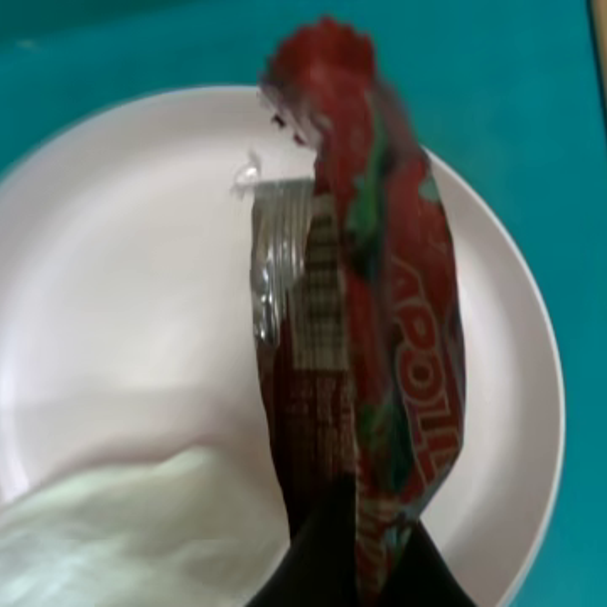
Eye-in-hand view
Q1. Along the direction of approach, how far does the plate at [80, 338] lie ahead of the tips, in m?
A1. 0.072

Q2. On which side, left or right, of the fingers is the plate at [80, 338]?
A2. left

